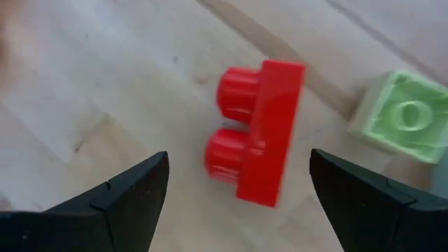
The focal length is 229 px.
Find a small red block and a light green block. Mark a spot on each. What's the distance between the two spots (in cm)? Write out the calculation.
Small red block: at (259, 143), depth ~ 9.8 cm
Light green block: at (402, 115), depth ~ 10.1 cm
Gap across the image ~ 6.6 cm
Depth gap = 10.1 - 9.8 = 0.3 cm
Distance = sqrt(gap across the image**2 + depth gap**2) = sqrt(6.6**2 + 0.3**2) = 6.6 cm
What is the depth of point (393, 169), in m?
0.120
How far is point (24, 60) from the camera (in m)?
0.148
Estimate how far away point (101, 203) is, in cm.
6.0
